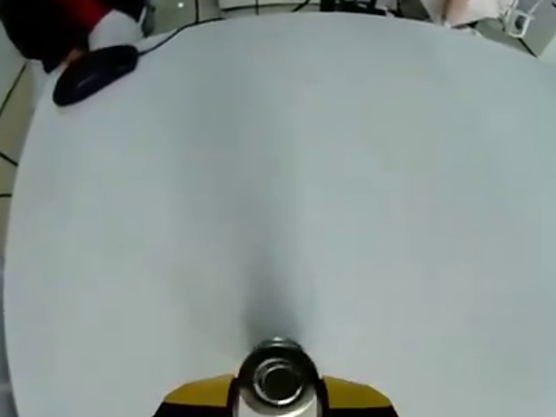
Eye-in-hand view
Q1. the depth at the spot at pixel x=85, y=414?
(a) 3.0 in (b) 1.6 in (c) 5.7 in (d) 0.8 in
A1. c

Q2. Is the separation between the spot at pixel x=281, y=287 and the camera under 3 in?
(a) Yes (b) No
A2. b

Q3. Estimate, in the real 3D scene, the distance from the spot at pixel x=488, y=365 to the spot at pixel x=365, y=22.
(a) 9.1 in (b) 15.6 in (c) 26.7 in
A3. b

